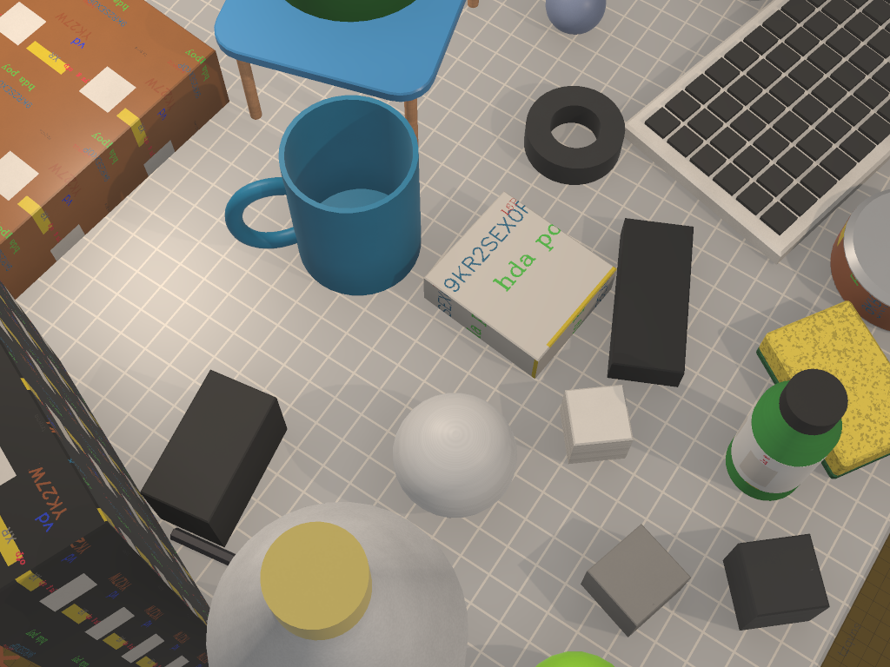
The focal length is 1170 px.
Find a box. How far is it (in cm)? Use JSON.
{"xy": [215, 458], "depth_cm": 61.0}
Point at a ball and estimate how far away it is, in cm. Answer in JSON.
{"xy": [454, 455], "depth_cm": 59.6}
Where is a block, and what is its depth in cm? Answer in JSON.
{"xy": [634, 580], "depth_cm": 60.3}
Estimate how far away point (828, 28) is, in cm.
77.0
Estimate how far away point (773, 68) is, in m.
0.756
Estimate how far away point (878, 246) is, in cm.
68.1
